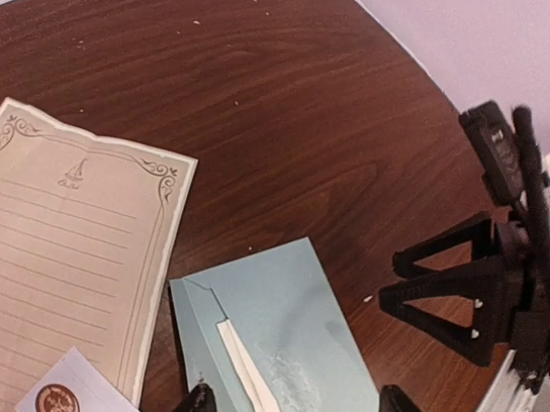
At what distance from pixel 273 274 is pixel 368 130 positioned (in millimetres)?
209

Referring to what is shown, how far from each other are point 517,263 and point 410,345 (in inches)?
6.53

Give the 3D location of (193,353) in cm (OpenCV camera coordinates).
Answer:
(-5.8, 10.2, 21.7)

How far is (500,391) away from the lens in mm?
287

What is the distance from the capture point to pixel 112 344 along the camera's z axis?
201 mm

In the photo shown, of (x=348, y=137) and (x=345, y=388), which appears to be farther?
(x=348, y=137)

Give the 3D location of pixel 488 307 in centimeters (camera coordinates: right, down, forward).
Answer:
(11.1, 5.2, 14.7)

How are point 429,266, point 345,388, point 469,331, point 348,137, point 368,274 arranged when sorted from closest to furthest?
point 469,331
point 345,388
point 368,274
point 429,266
point 348,137

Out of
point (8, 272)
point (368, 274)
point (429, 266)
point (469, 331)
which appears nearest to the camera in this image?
point (469, 331)

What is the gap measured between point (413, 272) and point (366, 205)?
0.11m

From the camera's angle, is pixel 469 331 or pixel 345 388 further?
pixel 345 388

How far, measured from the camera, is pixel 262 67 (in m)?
0.36

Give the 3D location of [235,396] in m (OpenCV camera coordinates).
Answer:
(-0.029, 0.132, 0.212)

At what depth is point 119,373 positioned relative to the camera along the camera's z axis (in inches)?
7.64

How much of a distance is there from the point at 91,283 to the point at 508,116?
0.59 m

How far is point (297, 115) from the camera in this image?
346mm

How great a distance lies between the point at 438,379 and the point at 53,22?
0.56 meters

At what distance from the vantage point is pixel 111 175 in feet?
0.81

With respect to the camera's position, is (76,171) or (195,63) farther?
(195,63)

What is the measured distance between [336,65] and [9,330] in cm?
43.9

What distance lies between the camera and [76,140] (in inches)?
9.86

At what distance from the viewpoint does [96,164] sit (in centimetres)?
24.8

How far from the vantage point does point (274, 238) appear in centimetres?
27.8
